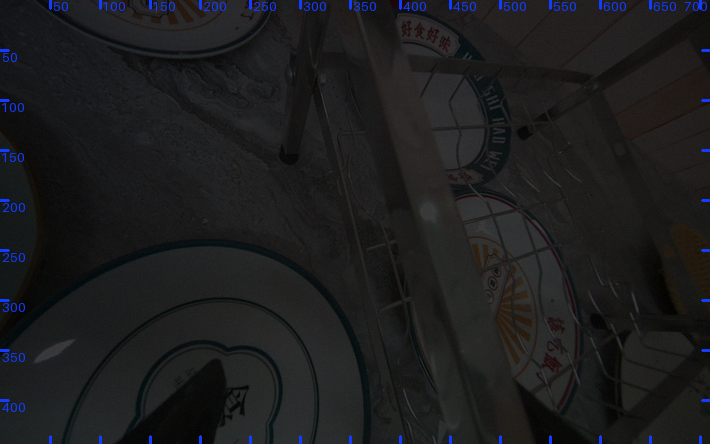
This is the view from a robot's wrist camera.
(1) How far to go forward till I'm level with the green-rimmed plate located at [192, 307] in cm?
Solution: 6.2
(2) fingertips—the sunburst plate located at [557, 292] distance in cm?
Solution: 27.1
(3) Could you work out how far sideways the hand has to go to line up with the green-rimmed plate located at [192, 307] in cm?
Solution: left: 9.8
